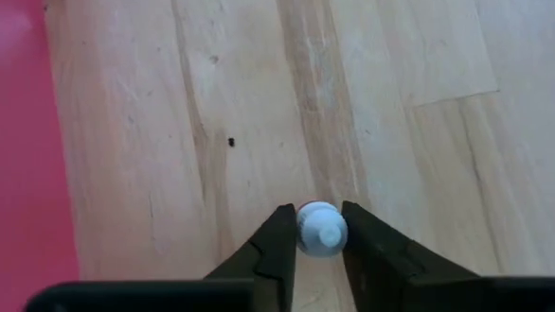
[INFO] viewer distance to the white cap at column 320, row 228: 8.9 centimeters
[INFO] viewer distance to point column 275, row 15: 14.5 centimeters
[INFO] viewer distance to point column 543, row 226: 13.4 centimeters
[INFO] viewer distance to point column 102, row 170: 13.5 centimeters
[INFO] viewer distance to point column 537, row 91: 14.3 centimeters
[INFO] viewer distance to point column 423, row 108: 14.1 centimeters
